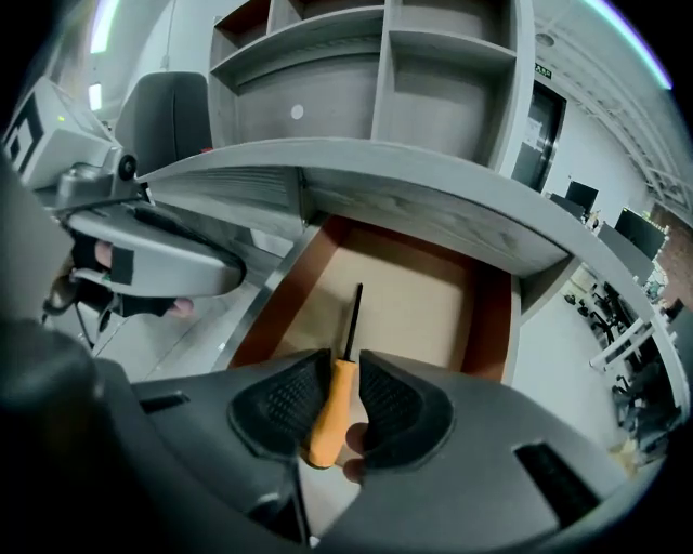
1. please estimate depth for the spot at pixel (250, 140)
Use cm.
49.6
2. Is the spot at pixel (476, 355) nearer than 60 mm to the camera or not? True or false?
false
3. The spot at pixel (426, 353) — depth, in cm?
13.9
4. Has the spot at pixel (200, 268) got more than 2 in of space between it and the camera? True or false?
true
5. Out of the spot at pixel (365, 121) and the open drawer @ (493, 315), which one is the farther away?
spot at pixel (365, 121)
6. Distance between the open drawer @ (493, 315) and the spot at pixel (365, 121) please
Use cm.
51.8
